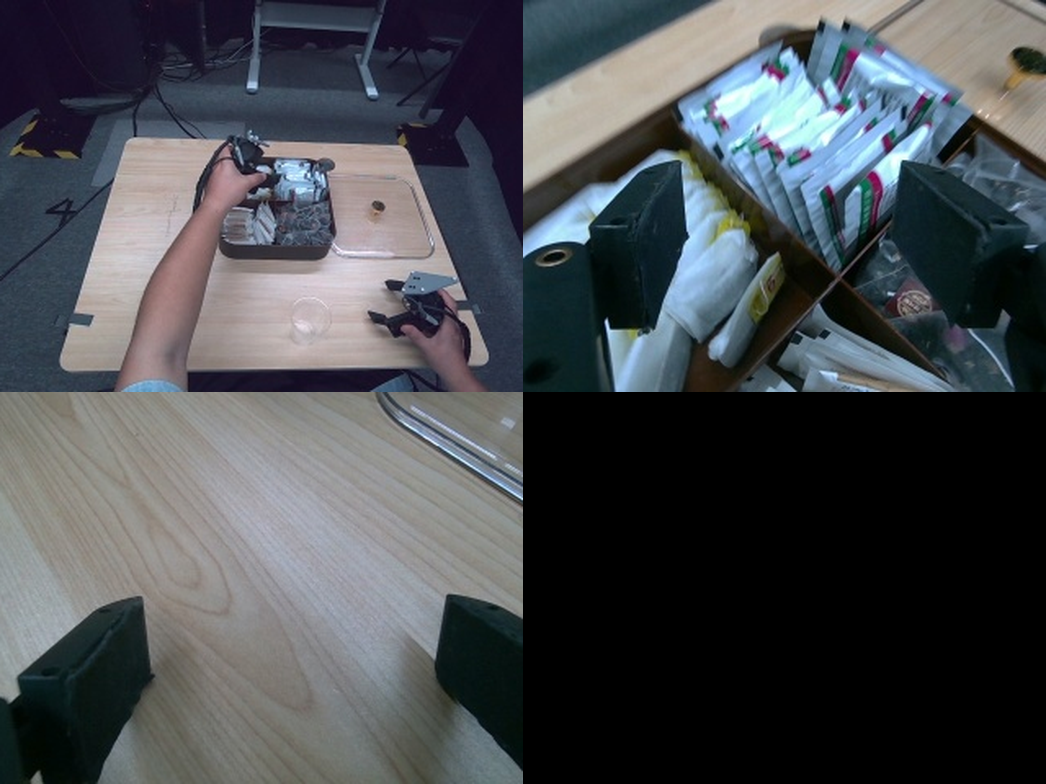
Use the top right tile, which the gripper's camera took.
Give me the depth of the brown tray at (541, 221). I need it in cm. 16.9cm.
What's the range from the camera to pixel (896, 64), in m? 0.207m.
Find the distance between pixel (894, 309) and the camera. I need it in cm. 17.0cm.
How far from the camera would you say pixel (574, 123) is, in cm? 25.3cm.
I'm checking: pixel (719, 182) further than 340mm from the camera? No.
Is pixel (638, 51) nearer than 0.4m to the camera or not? Yes.
